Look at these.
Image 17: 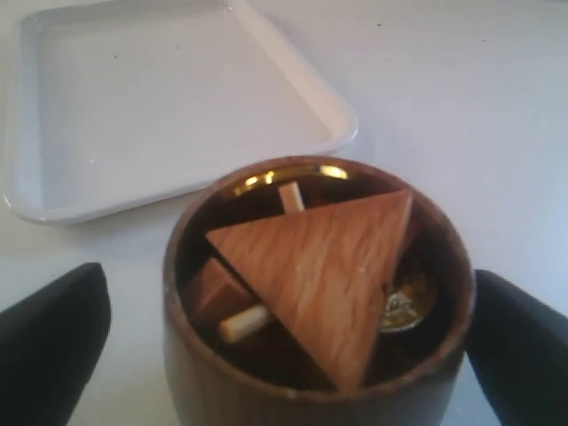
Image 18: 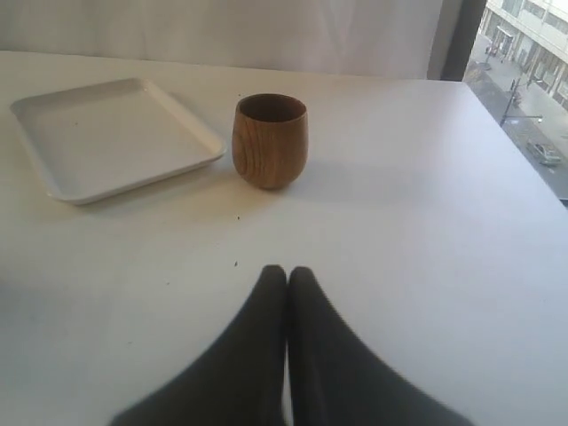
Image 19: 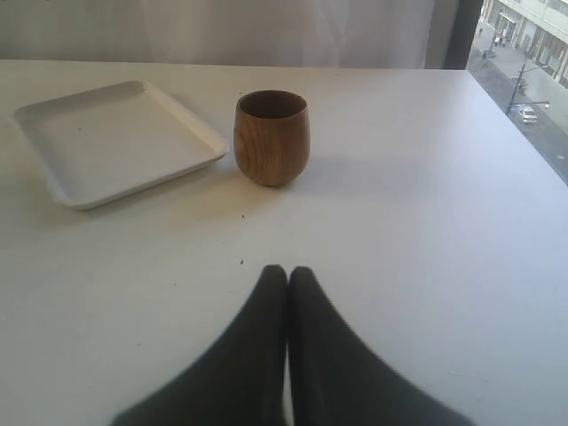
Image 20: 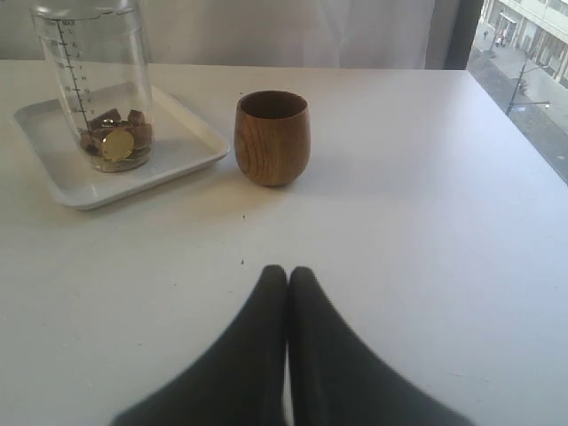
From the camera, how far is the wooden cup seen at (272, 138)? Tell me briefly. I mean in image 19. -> Approximately 423 millimeters.
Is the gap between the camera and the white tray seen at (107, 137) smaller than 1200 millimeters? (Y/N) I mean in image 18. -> Y
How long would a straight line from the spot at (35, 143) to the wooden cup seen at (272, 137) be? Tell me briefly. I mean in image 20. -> Just about 302 millimeters.
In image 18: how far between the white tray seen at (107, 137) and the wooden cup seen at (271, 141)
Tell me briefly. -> Estimated: 217 millimeters.
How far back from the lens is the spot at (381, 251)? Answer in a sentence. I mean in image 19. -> The depth is 388 millimeters.
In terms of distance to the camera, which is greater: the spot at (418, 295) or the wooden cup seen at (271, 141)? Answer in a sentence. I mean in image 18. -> The wooden cup seen at (271, 141) is the more distant one.
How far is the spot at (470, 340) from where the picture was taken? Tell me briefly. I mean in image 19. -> Maybe 314 millimeters.
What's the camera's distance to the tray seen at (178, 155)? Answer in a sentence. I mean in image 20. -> That's 518 millimeters.
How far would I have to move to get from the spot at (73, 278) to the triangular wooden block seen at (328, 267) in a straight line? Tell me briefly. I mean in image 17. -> Roughly 61 millimeters.
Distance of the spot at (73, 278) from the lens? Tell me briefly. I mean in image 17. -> Close to 105 millimeters.
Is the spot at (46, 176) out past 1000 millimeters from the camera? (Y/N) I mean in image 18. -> N
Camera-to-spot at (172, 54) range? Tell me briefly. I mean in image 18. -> 721 millimeters, roughly.
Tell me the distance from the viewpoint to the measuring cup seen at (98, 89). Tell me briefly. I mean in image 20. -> 435 millimeters, roughly.
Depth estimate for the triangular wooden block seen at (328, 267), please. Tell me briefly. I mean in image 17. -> Looks like 89 millimeters.
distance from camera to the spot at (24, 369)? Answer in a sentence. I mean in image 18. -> That's 273 millimeters.
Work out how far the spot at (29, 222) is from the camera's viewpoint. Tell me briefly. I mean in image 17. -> 190 millimeters from the camera.
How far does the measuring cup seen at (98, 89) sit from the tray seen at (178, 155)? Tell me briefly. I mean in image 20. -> Approximately 117 millimeters.
